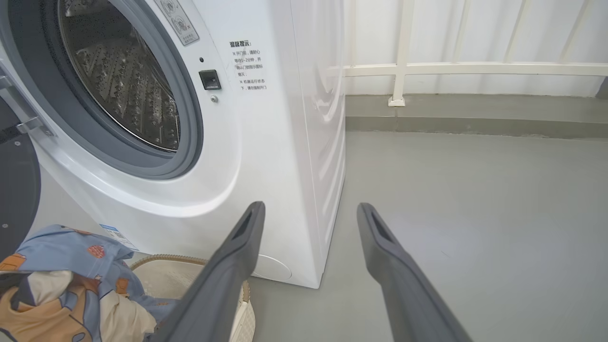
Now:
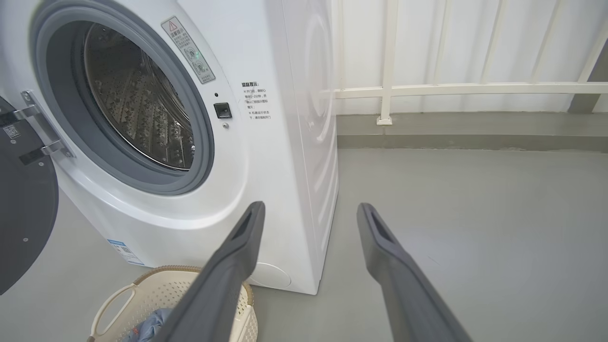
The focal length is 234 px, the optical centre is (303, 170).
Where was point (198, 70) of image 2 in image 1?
[179, 28]
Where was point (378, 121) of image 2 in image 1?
[390, 102]
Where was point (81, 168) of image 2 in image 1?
[64, 149]
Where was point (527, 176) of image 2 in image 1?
[550, 165]
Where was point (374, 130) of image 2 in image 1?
[385, 112]
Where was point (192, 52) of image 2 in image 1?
[169, 4]
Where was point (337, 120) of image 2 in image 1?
[346, 100]
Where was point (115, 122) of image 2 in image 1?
[100, 98]
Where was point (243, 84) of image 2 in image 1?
[232, 44]
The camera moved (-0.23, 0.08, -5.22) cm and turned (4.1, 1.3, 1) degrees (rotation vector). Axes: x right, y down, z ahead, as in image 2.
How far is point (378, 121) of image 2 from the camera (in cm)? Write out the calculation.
Match in image 1: (390, 102)
Lens distortion: small
Corrected for the turn = (390, 102) rotated by (-4.1, -1.3, -1) degrees = (381, 119)
Parallax in x = 381 − 378 = 3 px, too small to triangulate
Estimated depth ≈ 106.0 cm
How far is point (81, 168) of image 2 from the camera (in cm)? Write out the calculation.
Match in image 1: (64, 149)
Lens distortion: too large to triangulate
Estimated depth ≈ 46.3 cm
